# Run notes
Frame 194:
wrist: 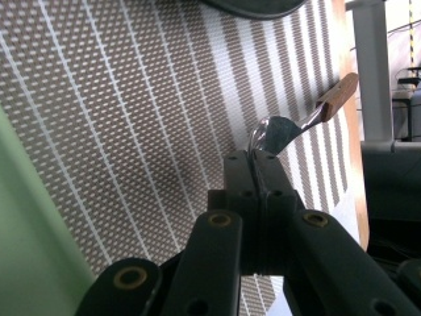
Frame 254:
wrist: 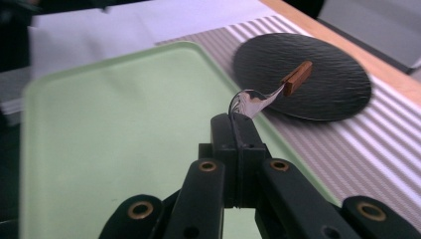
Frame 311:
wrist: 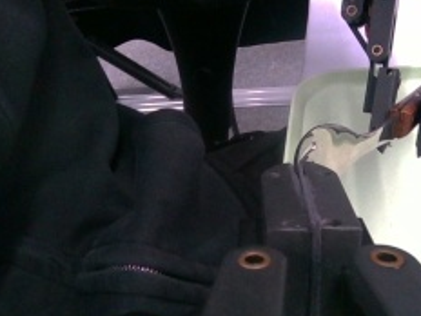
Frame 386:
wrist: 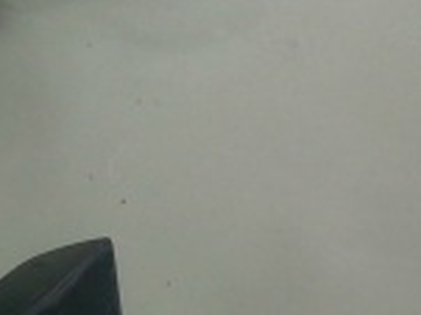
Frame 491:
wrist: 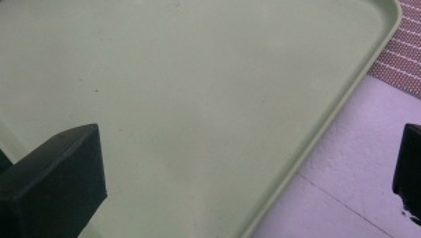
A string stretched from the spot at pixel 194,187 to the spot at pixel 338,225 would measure 8 centimetres.
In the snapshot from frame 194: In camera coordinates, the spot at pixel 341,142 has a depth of 24 centimetres.
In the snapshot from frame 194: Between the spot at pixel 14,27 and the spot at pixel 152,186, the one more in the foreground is the spot at pixel 14,27.
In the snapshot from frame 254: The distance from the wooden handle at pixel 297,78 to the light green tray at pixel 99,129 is 23 centimetres.
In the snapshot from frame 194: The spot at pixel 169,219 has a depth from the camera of 11 centimetres.
